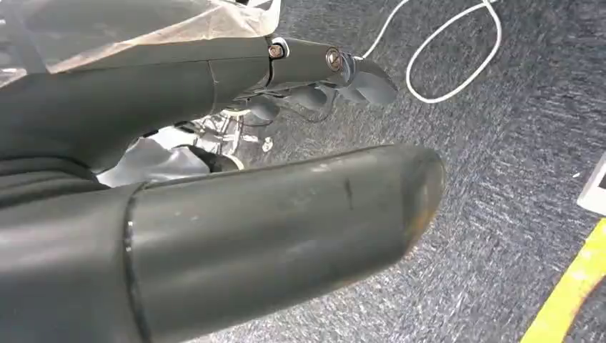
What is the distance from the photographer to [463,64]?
65.8cm

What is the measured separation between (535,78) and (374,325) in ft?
1.87

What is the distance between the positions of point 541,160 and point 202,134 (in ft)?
3.24

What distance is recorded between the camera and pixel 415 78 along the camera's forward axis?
726mm

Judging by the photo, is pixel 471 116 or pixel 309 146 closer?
pixel 471 116

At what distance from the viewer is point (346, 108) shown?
2.754 ft

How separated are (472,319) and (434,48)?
57.5 centimetres

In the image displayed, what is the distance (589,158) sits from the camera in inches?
19.14

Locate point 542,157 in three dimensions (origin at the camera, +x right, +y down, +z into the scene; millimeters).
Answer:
(401, -34, 527)

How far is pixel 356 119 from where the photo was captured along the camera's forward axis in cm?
81.0

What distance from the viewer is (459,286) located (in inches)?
21.98

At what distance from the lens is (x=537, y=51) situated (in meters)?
0.57

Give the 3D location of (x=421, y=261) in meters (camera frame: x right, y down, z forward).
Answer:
(0.221, 0.168, 0.612)

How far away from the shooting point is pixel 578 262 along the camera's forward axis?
0.47 m

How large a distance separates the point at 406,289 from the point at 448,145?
1.004ft

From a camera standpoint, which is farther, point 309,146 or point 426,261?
point 309,146

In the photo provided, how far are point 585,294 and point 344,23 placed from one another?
33.40 inches

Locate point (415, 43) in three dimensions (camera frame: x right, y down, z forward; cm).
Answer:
(25.7, -32.6, 74.8)

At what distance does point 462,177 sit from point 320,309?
0.43m

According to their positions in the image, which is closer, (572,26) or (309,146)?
(572,26)

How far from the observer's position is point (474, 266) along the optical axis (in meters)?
0.55
